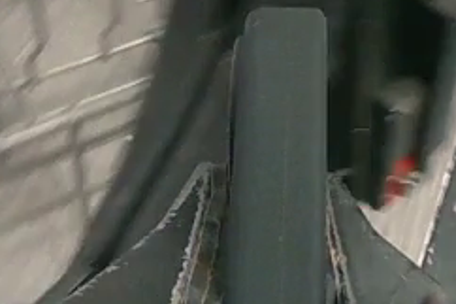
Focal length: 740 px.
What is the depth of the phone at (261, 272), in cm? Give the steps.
Physical size ~ 1.3 cm
Edges: (223, 271), (327, 275)
Size in pixels = sqrt((327 - 223)**2 + (275 - 271)**2) = 104 px
Depth = focal length * physical size / size in pixels = 740 * 1.3 / 104 = 9.2 cm
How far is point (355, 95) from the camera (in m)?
0.164
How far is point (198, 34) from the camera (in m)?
0.167
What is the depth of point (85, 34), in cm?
49.0
